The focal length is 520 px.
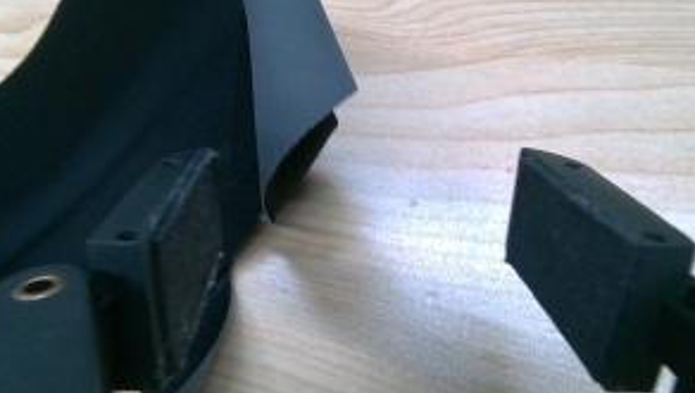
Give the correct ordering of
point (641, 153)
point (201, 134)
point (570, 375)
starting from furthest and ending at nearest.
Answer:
point (201, 134), point (641, 153), point (570, 375)

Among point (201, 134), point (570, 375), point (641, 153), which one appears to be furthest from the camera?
point (201, 134)

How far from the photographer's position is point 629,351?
2.88 inches

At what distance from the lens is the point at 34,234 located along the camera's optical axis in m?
0.16

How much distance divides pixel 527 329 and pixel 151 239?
0.10 metres

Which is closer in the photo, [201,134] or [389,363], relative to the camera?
[389,363]

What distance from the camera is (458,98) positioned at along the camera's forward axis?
0.17 metres

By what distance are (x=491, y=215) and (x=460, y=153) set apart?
0.072ft

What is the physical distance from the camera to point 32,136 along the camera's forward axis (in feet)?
0.58

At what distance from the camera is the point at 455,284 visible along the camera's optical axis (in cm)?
13.9

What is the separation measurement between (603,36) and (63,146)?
7.32 inches

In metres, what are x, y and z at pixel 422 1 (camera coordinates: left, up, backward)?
(-0.028, 0.072, -0.189)

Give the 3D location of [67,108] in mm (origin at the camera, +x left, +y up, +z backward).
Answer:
(101, 32, -179)

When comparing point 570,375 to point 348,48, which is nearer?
point 570,375

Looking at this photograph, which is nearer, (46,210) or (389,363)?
(389,363)

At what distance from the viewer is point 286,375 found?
0.438 feet

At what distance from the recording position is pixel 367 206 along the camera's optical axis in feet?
0.50

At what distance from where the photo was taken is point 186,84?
7.09 inches

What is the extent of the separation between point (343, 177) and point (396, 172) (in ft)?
0.05

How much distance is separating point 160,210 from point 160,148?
0.11 m

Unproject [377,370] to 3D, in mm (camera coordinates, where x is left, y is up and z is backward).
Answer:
(-7, -43, -132)

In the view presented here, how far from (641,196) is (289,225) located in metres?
0.10

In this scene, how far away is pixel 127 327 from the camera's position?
0.07m
